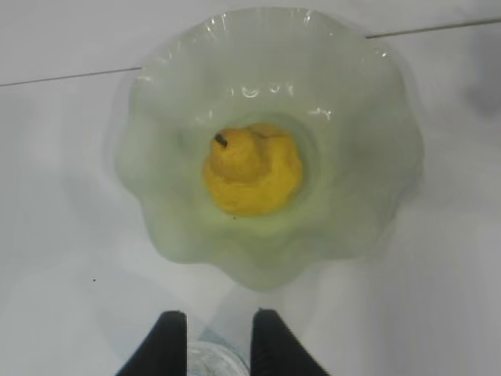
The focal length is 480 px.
Q1. How far is it from the fingertips to the dull-skinned pear at pixel [254, 167]? A rough figure will do.
A1. 215 mm

